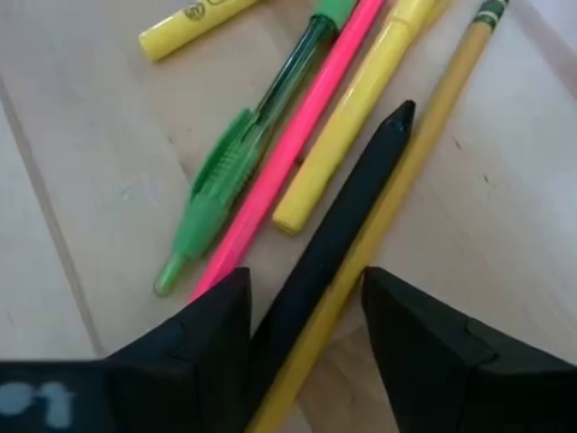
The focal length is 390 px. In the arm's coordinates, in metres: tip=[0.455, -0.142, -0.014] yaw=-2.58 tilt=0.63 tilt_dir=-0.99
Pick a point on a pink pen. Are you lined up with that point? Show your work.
Pink pen: at (291, 152)
Spot straight below the gripper: (311, 288)
Gap right in the picture ~ -0.005 m
Gap up in the picture ~ 0.034 m
Picture right, in the arm's axes = (cos(yaw), sin(yaw)) = (cos(-2.58), sin(-2.58)) = (-0.846, -0.533)
Picture up, in the arm's axes = (-sin(yaw), cos(yaw)) = (0.533, -0.846)
Move = gap right * picture right + gap up * picture up = -0.005 * (-0.846, -0.533) + 0.034 * (0.533, -0.846) = (0.022, -0.026) m
New position = tip + move = (0.455, -0.142) + (0.022, -0.026) = (0.477, -0.168) m
Distance to move = sqrt(0.022**2 + (-0.026)**2) = 0.034 m
Lined up (within 0.02 m)? 0.034 >= 0.02, so no
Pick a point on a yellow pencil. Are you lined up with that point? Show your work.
Yellow pencil: at (416, 156)
Spot straight below the gripper: (311, 288)
Gap right in the picture ~ 0.028 m
Gap up in the picture ~ 0.032 m
Picture right, in the arm's axes = (cos(yaw), sin(yaw)) = (cos(-2.58), sin(-2.58)) = (-0.846, -0.533)
Picture up, in the arm's axes = (-sin(yaw), cos(yaw)) = (0.533, -0.846)
Move = gap right * picture right + gap up * picture up = 0.028 * (-0.846, -0.533) + 0.032 * (0.533, -0.846) = (-0.007, -0.042) m
New position = tip + move = (0.455, -0.142) + (-0.007, -0.042) = (0.448, -0.184) m
Distance to move = sqrt((-0.007)**2 + (-0.042)**2) = 0.043 m
Lined up (within 0.02 m)? 0.043 >= 0.02, so no
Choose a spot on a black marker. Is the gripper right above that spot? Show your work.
Black marker: at (351, 211)
Spot straight below the gripper: (311, 288)
Gap right in the picture ~ 0.010 m
Gap up in the picture ~ 0.017 m
Picture right, in the arm's axes = (cos(yaw), sin(yaw)) = (cos(-2.58), sin(-2.58)) = (-0.846, -0.533)
Picture up, in the arm's axes = (-sin(yaw), cos(yaw)) = (0.533, -0.846)
Move = gap right * picture right + gap up * picture up = 0.010 * (-0.846, -0.533) + 0.017 * (0.533, -0.846) = (0.001, -0.020) m
New position = tip + move = (0.455, -0.142) + (0.001, -0.020) = (0.456, -0.162) m
Distance to move = sqrt(0.001**2 + (-0.020)**2) = 0.02002 m
Lined up (within 0.02 m)? 0.02002 >= 0.02, so no
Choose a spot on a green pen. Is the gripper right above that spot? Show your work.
Green pen: at (237, 162)
Spot straight below the gripper: (311, 288)
Gap right in the picture ~ -0.019 m
Gap up in the picture ~ 0.031 m
Picture right, in the arm's axes = (cos(yaw), sin(yaw)) = (cos(-2.58), sin(-2.58)) = (-0.846, -0.533)
Picture up, in the arm's axes = (-sin(yaw), cos(yaw)) = (0.533, -0.846)
Move = gap right * picture right + gap up * picture up = -0.019 * (-0.846, -0.533) + 0.031 * (0.533, -0.846) = (0.033, -0.016) m
New position = tip + move = (0.455, -0.142) + (0.033, -0.016) = (0.488, -0.158) m
Distance to move = sqrt(0.033**2 + (-0.016)**2) = 0.037 m
Lined up (within 0.02 m)? 0.037 >= 0.02, so no
